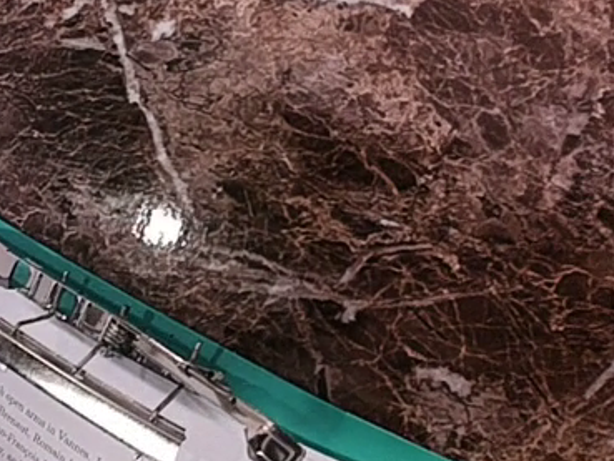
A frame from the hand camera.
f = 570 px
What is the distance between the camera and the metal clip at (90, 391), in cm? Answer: The camera sees the metal clip at (90, 391) at a depth of 13.2 cm.
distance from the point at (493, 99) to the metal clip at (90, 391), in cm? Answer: The segment joining the point at (493, 99) and the metal clip at (90, 391) has a length of 13.2 cm.
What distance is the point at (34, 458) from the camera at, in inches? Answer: The depth of the point at (34, 458) is 6.3 in.
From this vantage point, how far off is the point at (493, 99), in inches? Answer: Along the camera's viewing axis, the point at (493, 99) is 5.9 in out.
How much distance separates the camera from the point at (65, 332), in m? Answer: The point at (65, 332) is at a depth of 0.161 m.
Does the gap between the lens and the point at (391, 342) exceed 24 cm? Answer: No.
